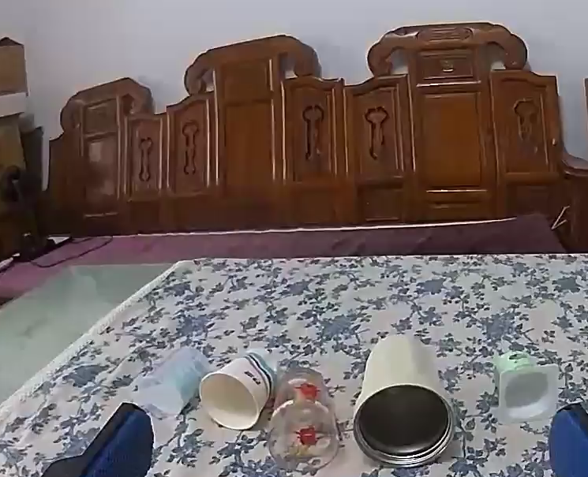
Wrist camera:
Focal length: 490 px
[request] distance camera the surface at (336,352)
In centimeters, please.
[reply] 62.5
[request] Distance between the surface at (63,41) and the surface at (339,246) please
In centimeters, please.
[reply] 165.9
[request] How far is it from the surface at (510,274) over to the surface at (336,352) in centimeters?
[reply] 35.7
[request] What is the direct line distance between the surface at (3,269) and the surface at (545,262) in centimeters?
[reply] 181.4
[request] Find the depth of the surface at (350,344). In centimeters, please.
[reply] 63.5
